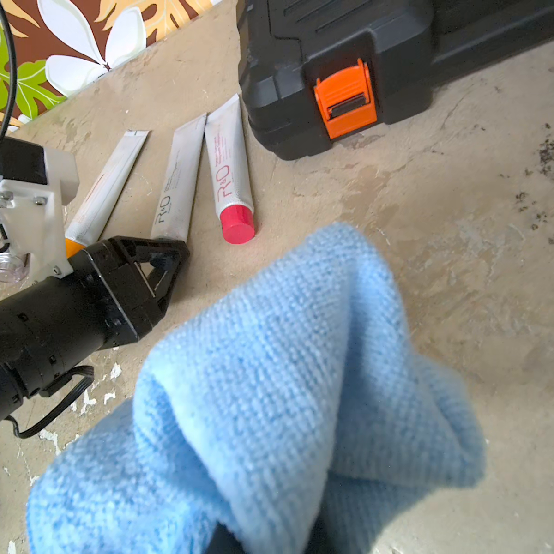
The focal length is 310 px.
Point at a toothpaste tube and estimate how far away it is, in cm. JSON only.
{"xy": [232, 195], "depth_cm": 26.2}
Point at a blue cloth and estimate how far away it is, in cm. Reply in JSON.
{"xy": [287, 416], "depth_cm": 6.4}
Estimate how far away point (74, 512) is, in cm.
7.3
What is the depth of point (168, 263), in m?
0.274
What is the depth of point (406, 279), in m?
0.213
